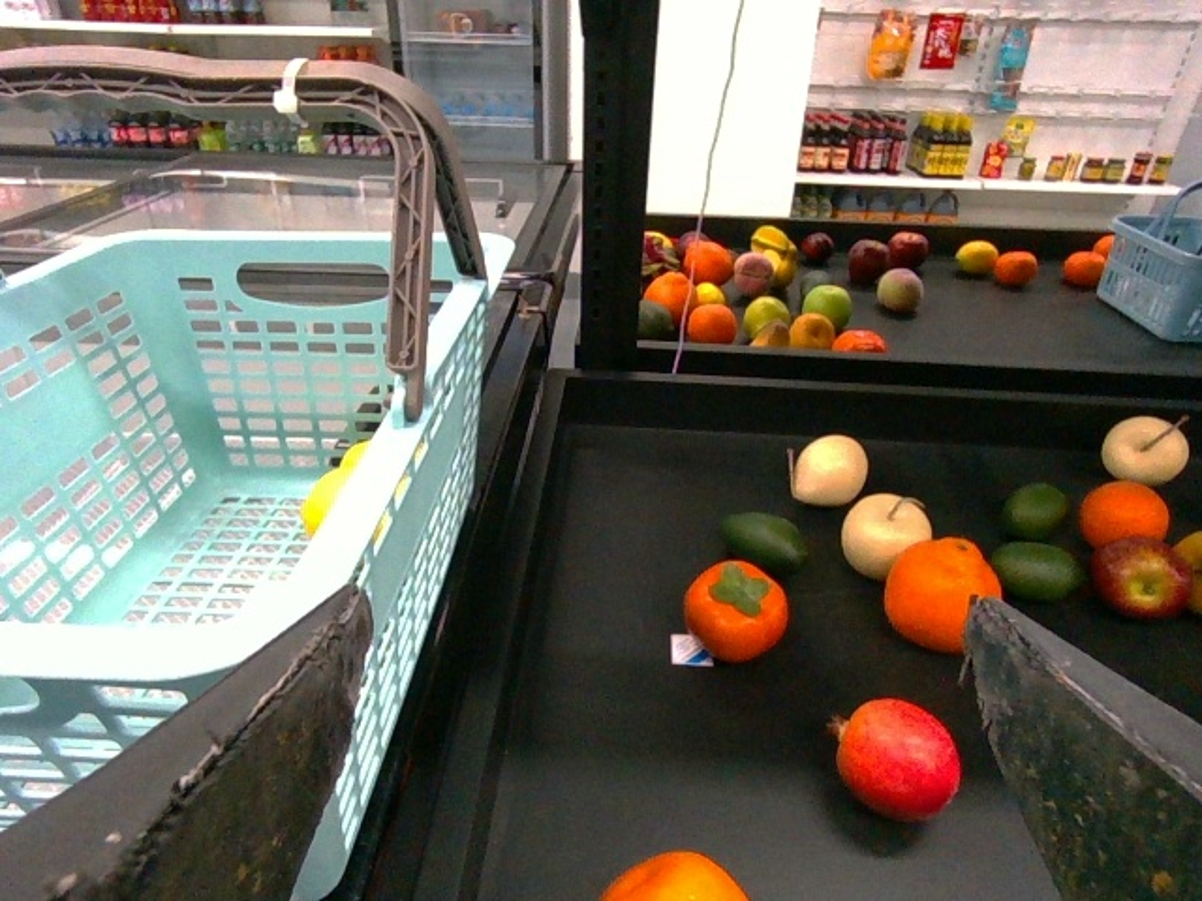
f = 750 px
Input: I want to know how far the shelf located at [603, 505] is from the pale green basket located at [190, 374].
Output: about 0.438 m
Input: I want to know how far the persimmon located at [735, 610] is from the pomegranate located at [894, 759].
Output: about 0.168 m
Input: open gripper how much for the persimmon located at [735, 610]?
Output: about 0.081 m
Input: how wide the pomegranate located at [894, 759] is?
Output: about 0.075 m
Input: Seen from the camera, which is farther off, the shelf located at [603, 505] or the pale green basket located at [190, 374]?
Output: the shelf
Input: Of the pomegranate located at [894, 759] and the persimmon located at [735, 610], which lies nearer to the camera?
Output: the pomegranate
